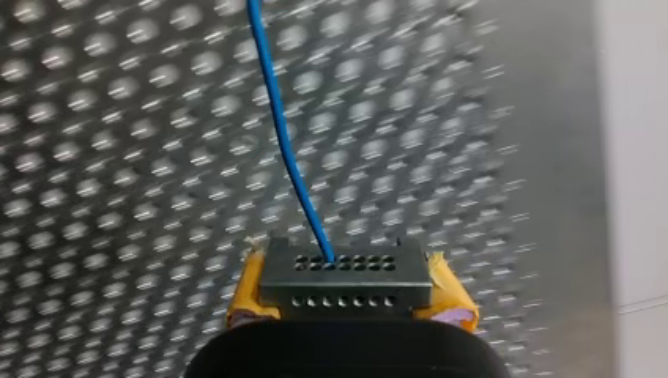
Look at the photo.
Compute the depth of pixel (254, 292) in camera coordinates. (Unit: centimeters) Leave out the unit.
11.7

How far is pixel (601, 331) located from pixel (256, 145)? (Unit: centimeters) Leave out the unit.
23.3

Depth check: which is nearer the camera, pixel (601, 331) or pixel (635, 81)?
pixel (635, 81)

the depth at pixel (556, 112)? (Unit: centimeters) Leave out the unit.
22.6

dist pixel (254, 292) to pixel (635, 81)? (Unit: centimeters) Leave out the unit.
20.8

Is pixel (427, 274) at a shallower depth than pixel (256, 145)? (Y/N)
Y

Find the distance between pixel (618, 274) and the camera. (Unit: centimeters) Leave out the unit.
27.1

